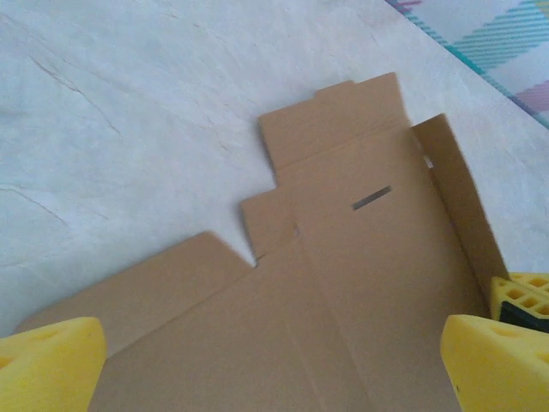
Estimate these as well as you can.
The range from the camera to the spot at [177, 390] is 171 millimeters.
As the crow flies, the cardboard located at [360, 284] to the spot at [402, 53] is 253 millimeters.
For the cardboard located at [360, 284] versus the spot at [221, 390], the deeper object is the cardboard located at [360, 284].
The range from the camera to the spot at [179, 123] is 200 millimeters.
Of the spot at [491, 233] and the spot at [402, 53], the more remote from the camera is the spot at [402, 53].
Along the camera's viewing axis, the spot at [372, 293] is 250 millimeters out.
